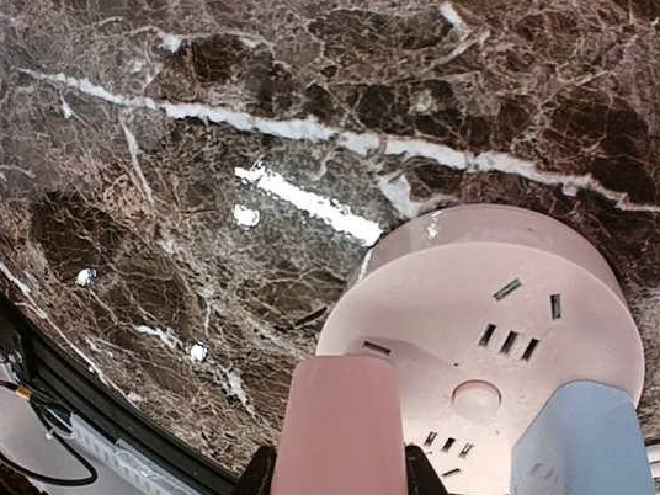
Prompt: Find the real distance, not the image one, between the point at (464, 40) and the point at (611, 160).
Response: That's roughly 5.3 cm.

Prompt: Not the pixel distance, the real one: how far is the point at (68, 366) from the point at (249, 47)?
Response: Best guess: 25.6 cm.

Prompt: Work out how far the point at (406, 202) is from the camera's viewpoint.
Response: 12.6 cm or so.

